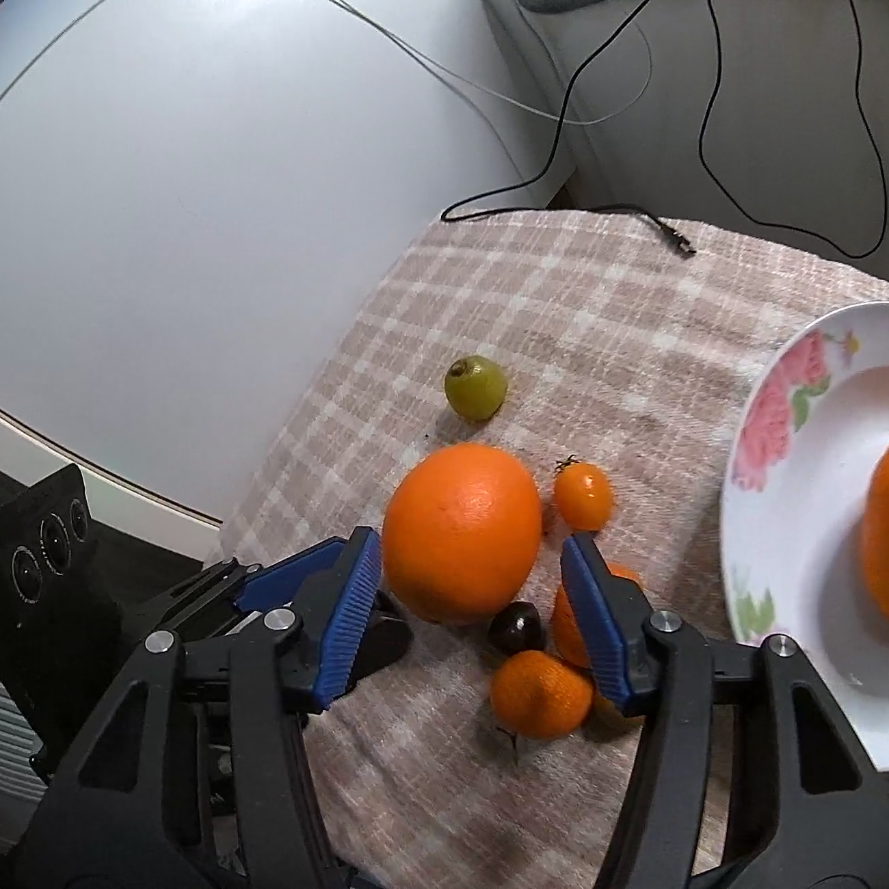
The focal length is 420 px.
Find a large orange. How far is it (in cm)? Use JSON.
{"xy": [461, 520], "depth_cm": 14.8}
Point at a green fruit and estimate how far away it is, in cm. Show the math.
Pixel: (476, 383)
Edges: (461, 415), (488, 359)
Apparent size = √((488 - 461)² + (415 - 359)²) = 62 px
Physical size ≈ 3.3 cm
Distance from the camera = focal length · physical size / apparent size = 420 · 3.3 / 62 = 22.4 cm
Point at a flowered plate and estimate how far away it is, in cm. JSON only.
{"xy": [777, 473], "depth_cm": 12.3}
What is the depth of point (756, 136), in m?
0.287
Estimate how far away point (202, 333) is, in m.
0.280
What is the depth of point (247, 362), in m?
0.316
